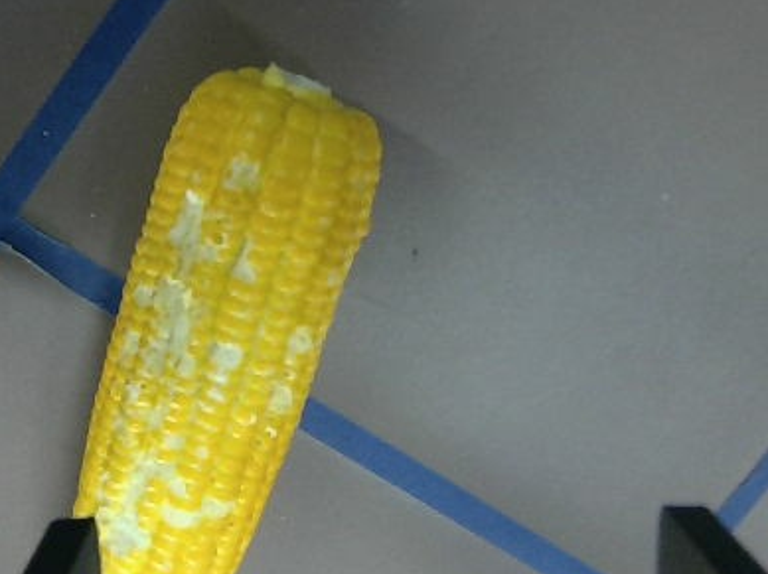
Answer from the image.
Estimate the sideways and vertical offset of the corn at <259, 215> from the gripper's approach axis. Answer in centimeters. The gripper should go 2.2 cm to the left and 5.1 cm up.
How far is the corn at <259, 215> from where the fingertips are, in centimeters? I'd put it at 6.9 cm.
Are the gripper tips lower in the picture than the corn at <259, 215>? Yes.
